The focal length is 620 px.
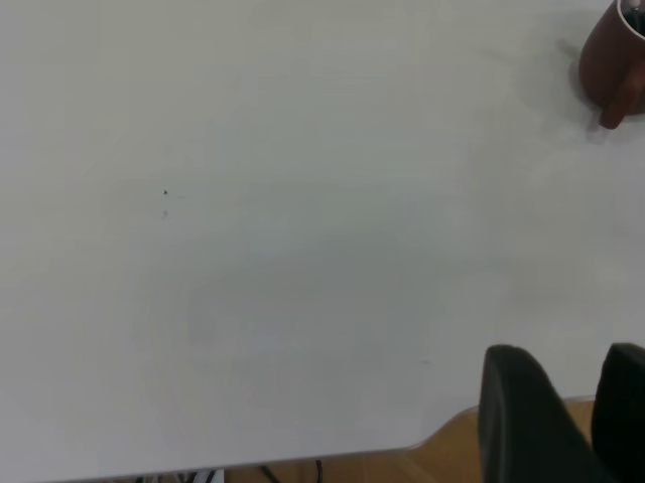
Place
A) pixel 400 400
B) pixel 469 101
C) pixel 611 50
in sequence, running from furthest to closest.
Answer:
pixel 469 101 > pixel 611 50 > pixel 400 400

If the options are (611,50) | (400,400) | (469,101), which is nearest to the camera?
(400,400)

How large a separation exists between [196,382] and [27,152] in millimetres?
269

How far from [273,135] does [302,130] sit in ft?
0.090

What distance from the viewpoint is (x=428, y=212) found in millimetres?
532

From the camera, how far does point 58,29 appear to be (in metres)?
0.623

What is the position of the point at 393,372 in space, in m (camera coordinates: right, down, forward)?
(0.049, 0.095, 0.471)

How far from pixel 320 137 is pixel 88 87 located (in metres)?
0.228

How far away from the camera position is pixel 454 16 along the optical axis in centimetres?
63.1

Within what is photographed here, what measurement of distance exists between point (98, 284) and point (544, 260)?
36.5cm

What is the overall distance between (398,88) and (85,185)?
300 millimetres

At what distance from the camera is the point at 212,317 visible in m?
0.491

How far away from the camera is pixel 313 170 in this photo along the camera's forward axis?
1.807 feet

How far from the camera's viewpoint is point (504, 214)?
53.1 centimetres

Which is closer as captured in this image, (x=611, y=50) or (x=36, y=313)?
(x=36, y=313)

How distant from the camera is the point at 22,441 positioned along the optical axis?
1.476ft

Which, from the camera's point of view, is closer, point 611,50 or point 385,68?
point 611,50

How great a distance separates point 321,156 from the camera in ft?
1.829

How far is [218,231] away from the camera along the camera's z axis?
524mm

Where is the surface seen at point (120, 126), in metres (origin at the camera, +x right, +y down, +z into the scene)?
(-0.192, -0.113, 0.572)

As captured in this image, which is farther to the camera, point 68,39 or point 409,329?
point 68,39

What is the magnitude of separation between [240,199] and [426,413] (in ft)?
0.776

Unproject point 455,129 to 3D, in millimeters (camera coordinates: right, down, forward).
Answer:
(116, -111, 571)
